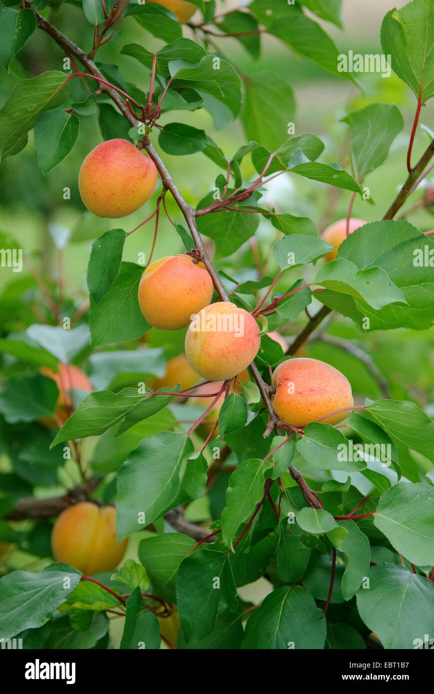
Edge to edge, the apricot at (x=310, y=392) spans 4.8 cm.
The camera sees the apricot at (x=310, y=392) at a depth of 49.1 cm.
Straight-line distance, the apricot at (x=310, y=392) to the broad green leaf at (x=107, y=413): 11.7 cm.
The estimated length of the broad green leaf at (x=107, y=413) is 7.4 cm.
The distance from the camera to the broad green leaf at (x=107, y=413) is 49.6 cm.
